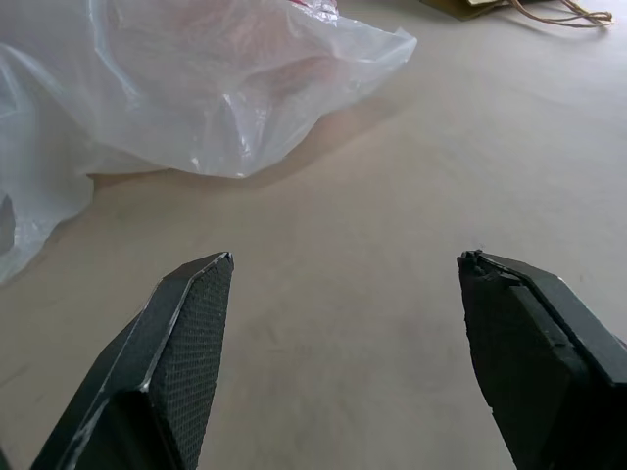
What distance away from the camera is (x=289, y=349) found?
4.94 inches

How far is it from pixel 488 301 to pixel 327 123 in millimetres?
158

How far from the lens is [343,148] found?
0.202 m

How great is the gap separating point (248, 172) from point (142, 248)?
0.191 feet

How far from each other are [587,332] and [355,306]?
0.082m

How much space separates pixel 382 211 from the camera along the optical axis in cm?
17.8

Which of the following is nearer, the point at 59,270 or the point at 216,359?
the point at 216,359

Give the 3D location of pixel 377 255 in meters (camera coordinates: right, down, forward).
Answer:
(0.028, 0.008, 0.157)

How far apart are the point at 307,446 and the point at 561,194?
16.5 cm

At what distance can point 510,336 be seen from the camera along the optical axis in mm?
71

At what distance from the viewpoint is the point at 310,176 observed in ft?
0.625

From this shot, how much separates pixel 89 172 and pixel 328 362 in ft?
0.464

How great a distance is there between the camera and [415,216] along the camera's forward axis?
0.573ft

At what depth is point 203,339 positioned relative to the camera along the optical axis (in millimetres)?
77

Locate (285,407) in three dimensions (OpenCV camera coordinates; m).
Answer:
(-0.007, 0.050, 0.112)

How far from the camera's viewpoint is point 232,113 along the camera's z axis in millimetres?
185

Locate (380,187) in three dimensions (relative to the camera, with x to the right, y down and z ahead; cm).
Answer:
(3.5, -2.3, 18.9)

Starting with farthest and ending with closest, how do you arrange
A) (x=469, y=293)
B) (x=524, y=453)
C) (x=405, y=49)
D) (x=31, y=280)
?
(x=405, y=49) > (x=31, y=280) > (x=469, y=293) > (x=524, y=453)

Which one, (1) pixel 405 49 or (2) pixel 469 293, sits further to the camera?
(1) pixel 405 49

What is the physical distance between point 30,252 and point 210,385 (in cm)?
12.1

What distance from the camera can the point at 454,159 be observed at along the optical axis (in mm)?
205

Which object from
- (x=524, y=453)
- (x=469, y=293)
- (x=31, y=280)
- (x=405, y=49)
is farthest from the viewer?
(x=405, y=49)

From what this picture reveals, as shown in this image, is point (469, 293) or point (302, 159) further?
point (302, 159)
